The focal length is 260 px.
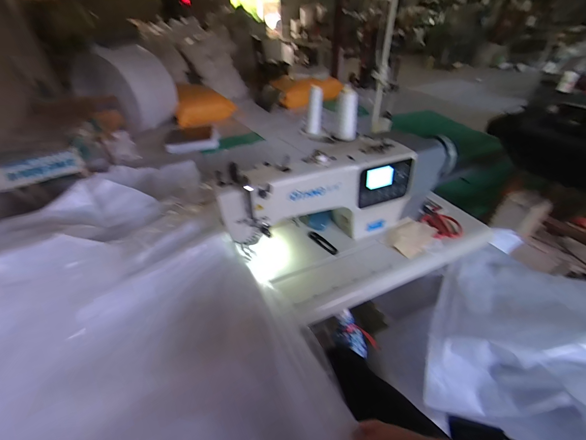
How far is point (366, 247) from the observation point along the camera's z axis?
662 millimetres

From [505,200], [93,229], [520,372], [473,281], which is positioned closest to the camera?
[93,229]

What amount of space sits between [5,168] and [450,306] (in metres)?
2.423

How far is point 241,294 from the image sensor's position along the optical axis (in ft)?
1.804

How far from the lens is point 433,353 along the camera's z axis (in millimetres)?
750

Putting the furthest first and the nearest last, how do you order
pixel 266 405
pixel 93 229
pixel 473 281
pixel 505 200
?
pixel 505 200
pixel 473 281
pixel 93 229
pixel 266 405

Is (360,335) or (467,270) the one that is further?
(467,270)

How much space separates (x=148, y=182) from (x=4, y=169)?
780 millimetres

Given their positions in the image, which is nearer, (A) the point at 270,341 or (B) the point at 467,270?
(A) the point at 270,341

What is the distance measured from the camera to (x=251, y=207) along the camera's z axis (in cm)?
50.5

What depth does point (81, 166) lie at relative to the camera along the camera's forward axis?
1778 mm

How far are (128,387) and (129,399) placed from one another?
0.022 m

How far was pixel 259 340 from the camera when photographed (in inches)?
20.09

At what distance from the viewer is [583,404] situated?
55.6 cm

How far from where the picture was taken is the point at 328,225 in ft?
2.416

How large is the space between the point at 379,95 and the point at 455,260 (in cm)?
61.9

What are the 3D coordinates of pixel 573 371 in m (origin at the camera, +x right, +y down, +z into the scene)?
(0.644, 0.348, 0.591)

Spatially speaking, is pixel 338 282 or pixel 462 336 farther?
pixel 462 336

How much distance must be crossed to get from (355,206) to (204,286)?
1.271 ft

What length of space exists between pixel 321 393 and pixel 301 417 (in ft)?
0.150

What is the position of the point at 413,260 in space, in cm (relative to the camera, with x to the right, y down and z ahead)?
(30.4, 10.2, 64.8)

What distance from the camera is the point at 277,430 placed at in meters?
0.421

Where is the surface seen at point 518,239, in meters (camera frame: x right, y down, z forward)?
(0.883, 0.076, 1.009)
